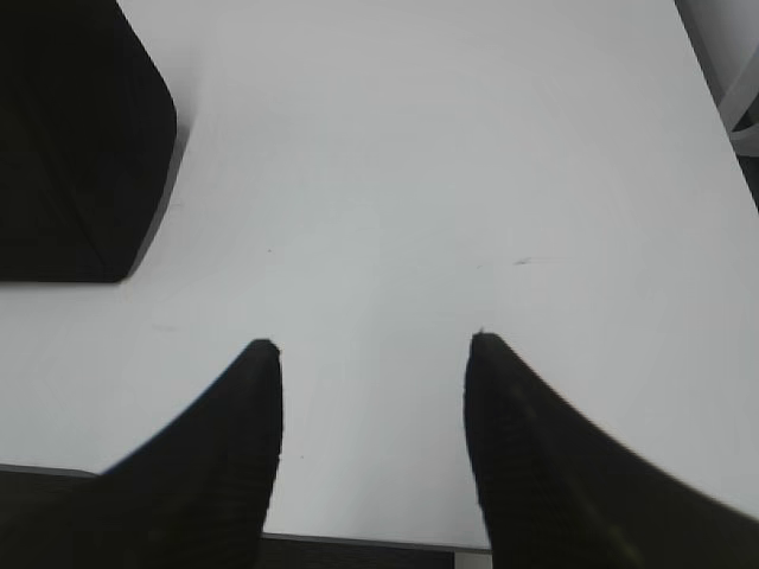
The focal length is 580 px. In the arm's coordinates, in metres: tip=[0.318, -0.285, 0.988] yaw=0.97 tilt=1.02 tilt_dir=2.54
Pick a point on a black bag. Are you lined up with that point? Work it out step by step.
Black bag: pixel (88, 113)
Where the gripper would land if lowered straight down: (371, 552)
Offset right in the image ≈ -0.155 m
Offset up in the image ≈ 0.208 m
Image right, in the arm's axes = (cos(yaw), sin(yaw)) = (cos(0.97), sin(0.97)) = (0.565, 0.825)
Image up, in the arm's axes = (-sin(yaw), cos(yaw)) = (-0.825, 0.565)
Move = offset right · image right + offset up · image up = -0.155 · (0.565, 0.825) + 0.208 · (-0.825, 0.565) = (-0.259, -0.010) m
Goal = tip + move = (0.318, -0.285) + (-0.259, -0.010) = (0.059, -0.295) m
Distance to move = √((-0.259)² + (-0.010)²) = 0.259 m
Lined up (within 0.02 m)? 0.259 ≥ 0.02, so no
